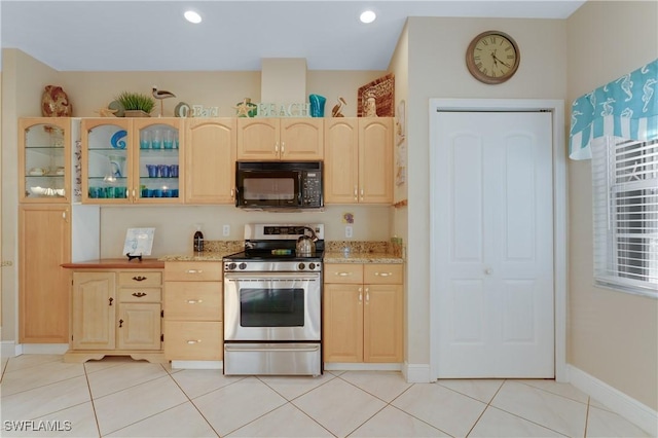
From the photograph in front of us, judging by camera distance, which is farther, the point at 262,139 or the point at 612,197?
the point at 262,139

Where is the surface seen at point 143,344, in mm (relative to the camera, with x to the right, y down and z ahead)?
(-1630, 1106, 2615)

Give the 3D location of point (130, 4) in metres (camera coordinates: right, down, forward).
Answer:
(-1.48, -1.60, 2.22)

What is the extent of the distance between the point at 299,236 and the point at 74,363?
2246 mm

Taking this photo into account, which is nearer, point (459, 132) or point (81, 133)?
point (459, 132)

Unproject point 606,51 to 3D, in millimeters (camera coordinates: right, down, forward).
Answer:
(1853, -1117, 1991)

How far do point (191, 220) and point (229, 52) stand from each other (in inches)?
67.3

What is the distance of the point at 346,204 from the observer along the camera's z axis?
2771 millimetres

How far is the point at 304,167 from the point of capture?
270 centimetres

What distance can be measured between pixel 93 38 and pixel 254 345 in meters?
3.01

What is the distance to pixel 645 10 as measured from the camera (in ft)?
5.75

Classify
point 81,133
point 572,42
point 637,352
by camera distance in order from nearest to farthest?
point 637,352
point 572,42
point 81,133

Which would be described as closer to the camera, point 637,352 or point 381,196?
point 637,352

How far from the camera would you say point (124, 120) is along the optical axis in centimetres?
281

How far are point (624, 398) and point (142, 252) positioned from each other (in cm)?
397

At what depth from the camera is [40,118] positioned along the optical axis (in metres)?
2.79

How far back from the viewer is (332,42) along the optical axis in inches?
105

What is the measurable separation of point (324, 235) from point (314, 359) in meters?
1.19

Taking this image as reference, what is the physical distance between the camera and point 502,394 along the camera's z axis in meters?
2.13

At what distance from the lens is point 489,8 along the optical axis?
7.31 feet

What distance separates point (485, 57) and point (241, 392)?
313 centimetres

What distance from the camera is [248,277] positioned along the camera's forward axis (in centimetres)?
243

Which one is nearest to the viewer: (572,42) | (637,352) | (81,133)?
(637,352)
